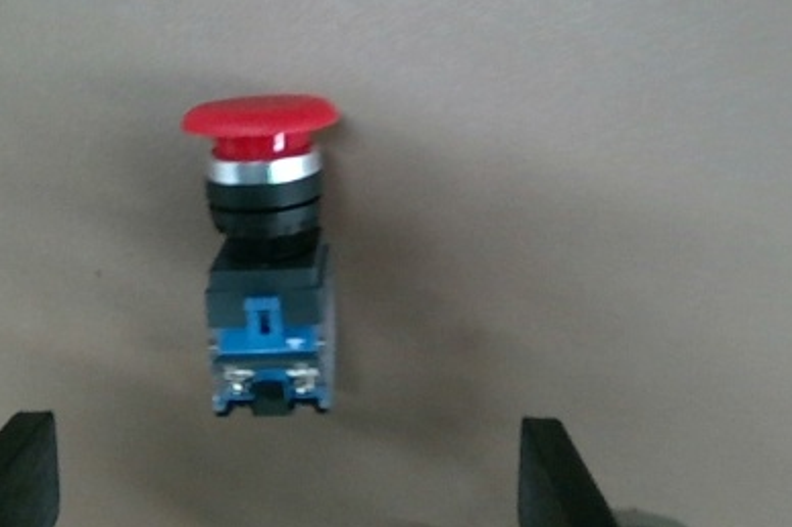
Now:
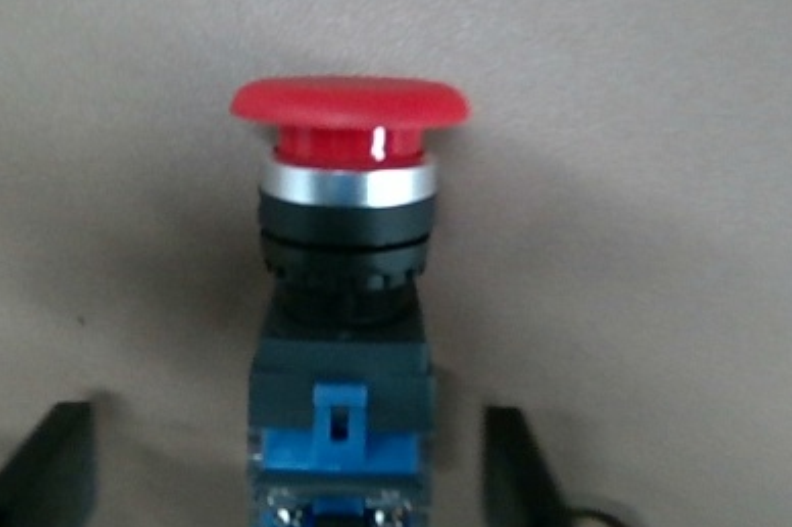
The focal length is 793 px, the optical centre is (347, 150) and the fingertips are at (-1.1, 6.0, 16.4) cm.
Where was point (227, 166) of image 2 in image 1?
[191, 159]
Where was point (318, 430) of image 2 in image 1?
[251, 327]
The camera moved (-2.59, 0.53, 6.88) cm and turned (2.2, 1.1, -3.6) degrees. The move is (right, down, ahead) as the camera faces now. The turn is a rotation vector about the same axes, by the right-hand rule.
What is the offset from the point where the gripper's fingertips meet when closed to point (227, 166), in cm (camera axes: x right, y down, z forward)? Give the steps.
Same point in image 1: (191, 159)
Lens distortion: small
Corrected for the turn = (191, 159) rotated by (-2.2, -1.1, 3.6) degrees = (174, 179)
Parallax in x = 174 - 227 = -53 px
Pixels from centre = 174 - 347 = -173 px
Depth = (focal length * move right - pixels from centre * move ahead) / parallax = (793 * (-2.59) - (-173) * 6.88) / (-53) = (-2053.87 - (-1190.24)) / (-53) = -863.63 / (-53) = 16.3 cm
Right of the camera = (x - centre x) * depth / focal length = (227 - 347) * 16.3 / 793 = -2.5 cm
Down from the camera = (y - centre y) * depth / focal length = (166 - 150) * 16.3 / 793 = 0.3 cm
Offset = (right, down, depth) - fingertips = (-2.5, 0.3, 16.3) - (-1.1, 6.0, 16.4) = (-1.4, -5.7, -0.1) cm
Would closing now pinch that exact spot? no
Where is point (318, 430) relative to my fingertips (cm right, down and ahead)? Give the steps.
Same point in image 1: (251, 327)
Lens distortion: small
Corrected for the turn = (251, 327) rotated by (-2.2, -1.1, 3.6) degrees = (223, 353)
Parallax in x = 223 - 318 = -95 px
Pixels from centre = 223 - 347 = -124 px
Depth = (focal length * move right - pixels from centre * move ahead) / parallax = (793 * (-2.59) - (-124) * 6.88) / (-95) = (-2053.87 - (-853.12)) / (-95) = -1200.75 / (-95) = 12.6 cm
Right of the camera = (x - centre x) * depth / focal length = (318 - 347) * 12.6 / 793 = -0.5 cm
Down from the camera = (y - centre y) * depth / focal length = (430 - 150) * 12.6 / 793 = 4.4 cm
Offset = (right, down, depth) - fingertips = (-0.5, 4.4, 12.6) - (-1.1, 6.0, 16.4) = (0.6, -1.6, -3.8) cm
Would closing now pinch that exact spot? no
